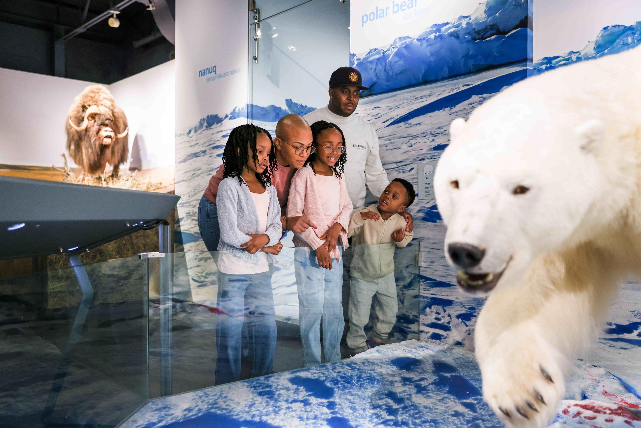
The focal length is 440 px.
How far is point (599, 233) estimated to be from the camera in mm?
668

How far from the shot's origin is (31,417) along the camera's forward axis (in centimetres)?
120

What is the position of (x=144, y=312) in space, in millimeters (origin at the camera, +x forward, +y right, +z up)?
(1633, -647, -361)

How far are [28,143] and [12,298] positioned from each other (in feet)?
16.1

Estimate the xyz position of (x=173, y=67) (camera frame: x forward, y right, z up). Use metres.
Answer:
(4.97, -1.64, 1.64)

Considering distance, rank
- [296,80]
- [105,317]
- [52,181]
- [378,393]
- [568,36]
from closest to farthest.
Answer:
[52,181] → [105,317] → [378,393] → [568,36] → [296,80]

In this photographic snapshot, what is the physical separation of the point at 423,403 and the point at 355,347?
0.64m

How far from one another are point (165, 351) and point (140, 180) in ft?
13.7

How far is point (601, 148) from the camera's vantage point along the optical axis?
0.59 m

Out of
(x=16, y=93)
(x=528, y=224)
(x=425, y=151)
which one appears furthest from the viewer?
(x=16, y=93)

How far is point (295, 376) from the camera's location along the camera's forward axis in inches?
77.8

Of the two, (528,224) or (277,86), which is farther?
(277,86)

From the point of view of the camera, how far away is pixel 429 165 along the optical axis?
2.79 m

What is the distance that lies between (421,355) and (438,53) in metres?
1.77

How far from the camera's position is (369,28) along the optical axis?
9.91 feet

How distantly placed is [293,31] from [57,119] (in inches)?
130

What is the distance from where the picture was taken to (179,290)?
1.76 meters

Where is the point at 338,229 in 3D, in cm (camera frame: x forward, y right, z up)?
(229, 9, -8)

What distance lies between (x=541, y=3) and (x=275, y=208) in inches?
69.5

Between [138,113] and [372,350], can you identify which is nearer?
[372,350]

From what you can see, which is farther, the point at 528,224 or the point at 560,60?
the point at 560,60

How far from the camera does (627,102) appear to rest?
631 mm

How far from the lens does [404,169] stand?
2924mm
